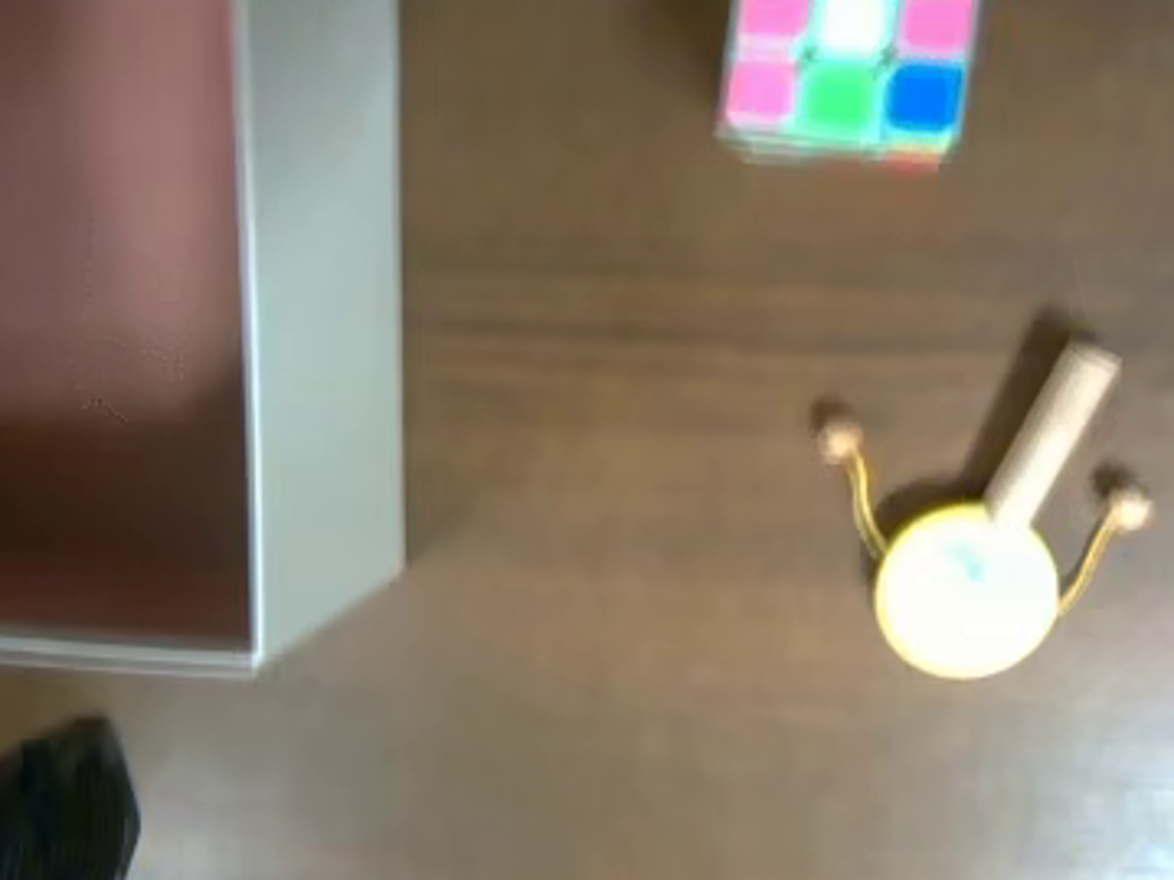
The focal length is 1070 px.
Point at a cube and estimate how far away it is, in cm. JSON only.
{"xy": [851, 44], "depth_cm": 25.5}
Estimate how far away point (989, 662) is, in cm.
31.4
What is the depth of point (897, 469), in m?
0.319
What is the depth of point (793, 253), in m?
0.319
